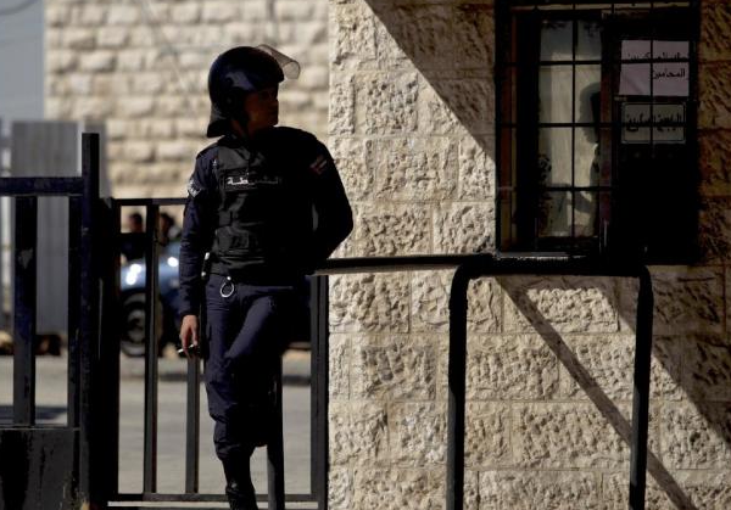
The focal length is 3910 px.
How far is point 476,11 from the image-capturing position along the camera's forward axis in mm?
16979

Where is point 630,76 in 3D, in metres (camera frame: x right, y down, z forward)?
(1.15, -0.78, 17.03)

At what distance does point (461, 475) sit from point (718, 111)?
104 inches

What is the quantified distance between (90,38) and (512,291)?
34238mm

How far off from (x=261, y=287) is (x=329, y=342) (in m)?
3.10

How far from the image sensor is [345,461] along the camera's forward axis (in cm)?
1726

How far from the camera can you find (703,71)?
1663 centimetres

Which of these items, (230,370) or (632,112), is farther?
(632,112)

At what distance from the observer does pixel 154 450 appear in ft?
58.6

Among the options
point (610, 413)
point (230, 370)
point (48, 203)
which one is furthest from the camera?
point (48, 203)

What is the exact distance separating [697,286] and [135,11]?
112ft

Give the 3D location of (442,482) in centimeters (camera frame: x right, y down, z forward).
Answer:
(34, 99, 1706)

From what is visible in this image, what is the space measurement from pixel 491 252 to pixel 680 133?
3.19ft

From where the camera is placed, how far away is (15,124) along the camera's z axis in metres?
44.5

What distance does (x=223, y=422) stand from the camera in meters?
14.3

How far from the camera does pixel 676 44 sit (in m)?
16.8

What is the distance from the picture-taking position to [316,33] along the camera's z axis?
159 ft

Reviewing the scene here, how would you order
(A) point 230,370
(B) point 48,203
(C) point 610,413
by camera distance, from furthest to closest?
(B) point 48,203, (C) point 610,413, (A) point 230,370

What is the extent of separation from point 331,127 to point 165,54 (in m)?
32.8

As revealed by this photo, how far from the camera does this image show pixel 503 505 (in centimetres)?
1694

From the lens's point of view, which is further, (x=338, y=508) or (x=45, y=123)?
(x=45, y=123)

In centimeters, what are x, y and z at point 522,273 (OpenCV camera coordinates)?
(61, 7, 1520)

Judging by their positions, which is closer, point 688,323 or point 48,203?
point 688,323
